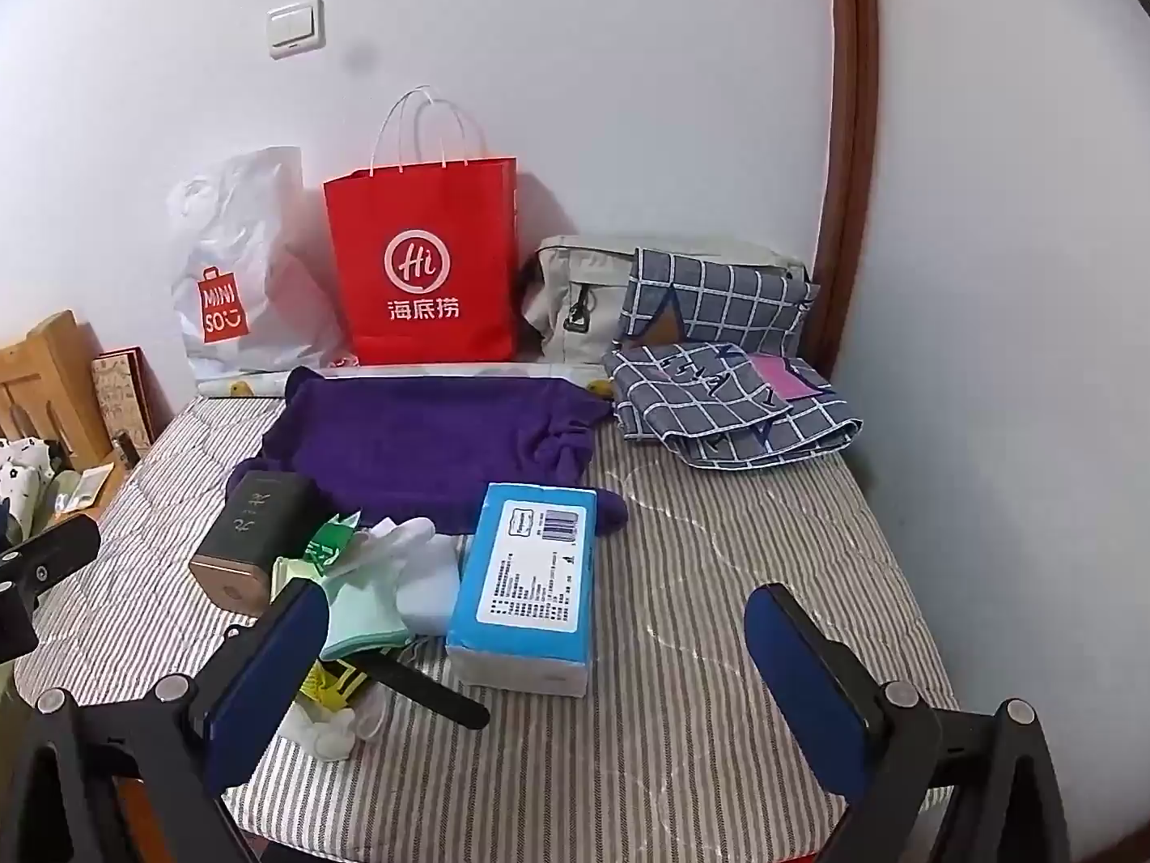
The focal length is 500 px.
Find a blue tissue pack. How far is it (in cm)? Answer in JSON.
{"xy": [528, 579], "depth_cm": 33.0}
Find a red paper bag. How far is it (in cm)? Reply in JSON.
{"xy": [430, 264], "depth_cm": 58.7}
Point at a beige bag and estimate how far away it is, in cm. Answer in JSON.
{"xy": [584, 298], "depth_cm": 61.5}
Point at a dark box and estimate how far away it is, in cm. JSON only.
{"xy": [252, 533], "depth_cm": 35.2}
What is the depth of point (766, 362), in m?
0.56
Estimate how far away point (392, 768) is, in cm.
27.0
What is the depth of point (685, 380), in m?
0.55
